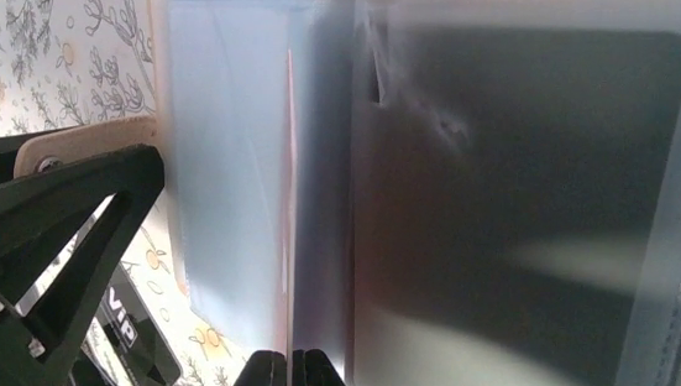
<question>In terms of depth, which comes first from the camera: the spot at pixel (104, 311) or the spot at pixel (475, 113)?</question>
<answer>The spot at pixel (475, 113) is in front.</answer>
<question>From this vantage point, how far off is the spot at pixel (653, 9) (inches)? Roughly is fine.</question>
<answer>Roughly 3 in.</answer>
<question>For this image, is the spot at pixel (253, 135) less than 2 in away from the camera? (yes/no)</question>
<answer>no</answer>
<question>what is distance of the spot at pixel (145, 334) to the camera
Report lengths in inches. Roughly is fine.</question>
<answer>I'd say 9 in.</answer>
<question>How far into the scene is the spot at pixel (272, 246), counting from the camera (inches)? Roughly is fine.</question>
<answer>5 in from the camera.</answer>
